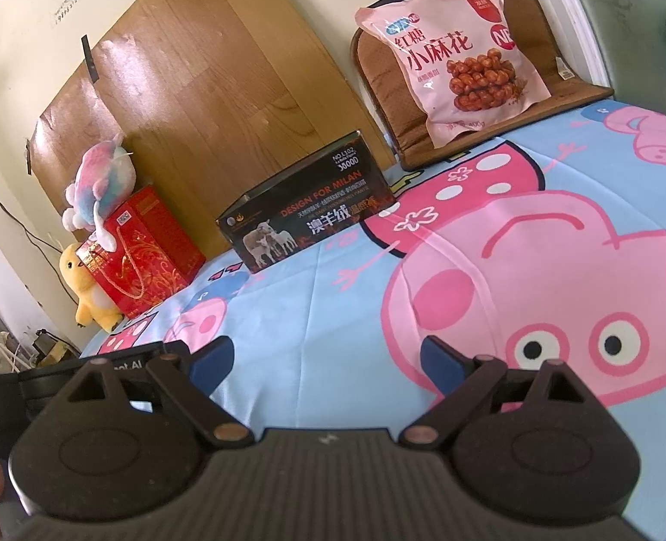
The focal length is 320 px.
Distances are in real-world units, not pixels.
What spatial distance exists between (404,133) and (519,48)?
274 mm

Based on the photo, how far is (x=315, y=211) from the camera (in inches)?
14.16

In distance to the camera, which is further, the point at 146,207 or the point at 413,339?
the point at 146,207

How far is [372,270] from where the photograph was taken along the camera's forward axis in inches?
10.46

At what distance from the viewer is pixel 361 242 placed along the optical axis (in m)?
0.32

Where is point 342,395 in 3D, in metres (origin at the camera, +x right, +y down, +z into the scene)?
(0.006, 0.074, 0.179)

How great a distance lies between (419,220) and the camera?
28.9 cm

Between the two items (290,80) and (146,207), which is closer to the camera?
(290,80)

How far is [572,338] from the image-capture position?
0.12m

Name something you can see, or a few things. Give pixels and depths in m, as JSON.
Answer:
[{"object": "brown cushion", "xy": [529, 34], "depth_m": 0.365}, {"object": "pink snack bag", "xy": [458, 60], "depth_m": 0.340}]

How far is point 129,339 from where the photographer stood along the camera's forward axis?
0.49 m

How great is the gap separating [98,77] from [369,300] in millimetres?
688

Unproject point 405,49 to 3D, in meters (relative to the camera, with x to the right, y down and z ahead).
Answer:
(0.102, -0.301, 0.355)

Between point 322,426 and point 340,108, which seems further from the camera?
point 340,108

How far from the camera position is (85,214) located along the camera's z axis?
1.474 feet

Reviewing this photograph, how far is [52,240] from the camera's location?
25.52 inches

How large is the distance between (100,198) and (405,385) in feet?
1.82

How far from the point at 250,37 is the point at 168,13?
17.7 centimetres
